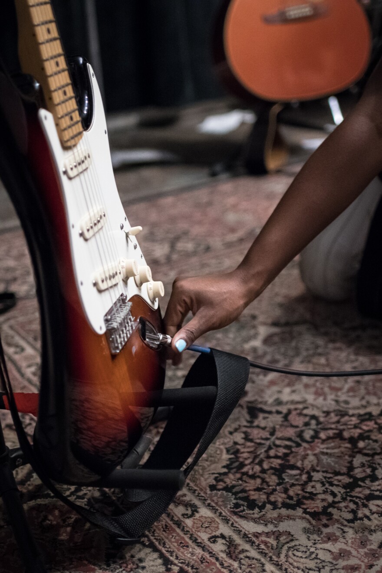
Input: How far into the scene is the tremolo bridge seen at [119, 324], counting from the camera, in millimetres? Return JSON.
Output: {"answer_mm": 901}
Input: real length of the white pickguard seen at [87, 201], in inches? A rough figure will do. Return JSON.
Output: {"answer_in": 10}
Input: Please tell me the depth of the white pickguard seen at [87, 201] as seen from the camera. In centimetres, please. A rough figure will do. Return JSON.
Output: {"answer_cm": 89}
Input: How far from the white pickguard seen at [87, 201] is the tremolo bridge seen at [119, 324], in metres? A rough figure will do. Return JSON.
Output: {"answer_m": 0.13}
